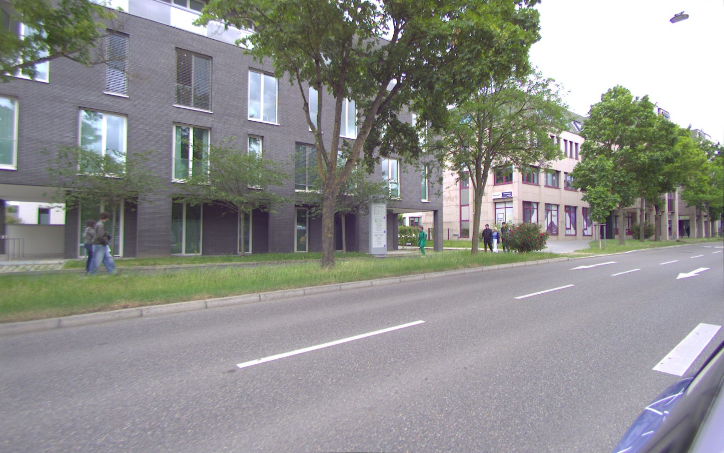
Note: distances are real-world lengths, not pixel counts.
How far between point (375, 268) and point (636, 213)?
5143cm

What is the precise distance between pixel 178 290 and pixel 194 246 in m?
13.2

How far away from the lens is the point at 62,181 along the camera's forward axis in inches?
591

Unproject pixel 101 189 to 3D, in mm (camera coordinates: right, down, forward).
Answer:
(-8670, -1052, 12675)

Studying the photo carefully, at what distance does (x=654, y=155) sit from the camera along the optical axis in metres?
25.9

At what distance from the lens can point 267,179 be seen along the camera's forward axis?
1667cm

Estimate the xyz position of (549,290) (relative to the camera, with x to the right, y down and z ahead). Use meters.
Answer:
(4.46, 1.52, 8.69)

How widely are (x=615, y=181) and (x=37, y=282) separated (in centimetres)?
3338

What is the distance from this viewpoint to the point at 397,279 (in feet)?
32.4

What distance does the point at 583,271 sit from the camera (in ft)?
40.0

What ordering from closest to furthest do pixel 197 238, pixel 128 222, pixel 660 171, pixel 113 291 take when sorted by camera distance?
pixel 113 291, pixel 128 222, pixel 197 238, pixel 660 171

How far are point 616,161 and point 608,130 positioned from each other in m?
2.27

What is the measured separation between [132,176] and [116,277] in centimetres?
561

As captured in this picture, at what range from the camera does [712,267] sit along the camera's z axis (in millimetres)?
13379

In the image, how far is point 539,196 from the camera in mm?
34989

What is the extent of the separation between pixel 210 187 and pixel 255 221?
4.12 m

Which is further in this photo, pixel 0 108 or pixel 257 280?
pixel 0 108

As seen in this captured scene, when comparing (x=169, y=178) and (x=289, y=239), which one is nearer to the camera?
(x=169, y=178)

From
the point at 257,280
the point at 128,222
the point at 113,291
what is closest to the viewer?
the point at 113,291

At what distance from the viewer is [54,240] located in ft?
72.5

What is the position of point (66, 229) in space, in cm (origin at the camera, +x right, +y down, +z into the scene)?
(-1258, 31, 1622)

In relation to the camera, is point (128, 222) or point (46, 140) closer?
point (46, 140)

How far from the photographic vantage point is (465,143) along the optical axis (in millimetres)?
16736
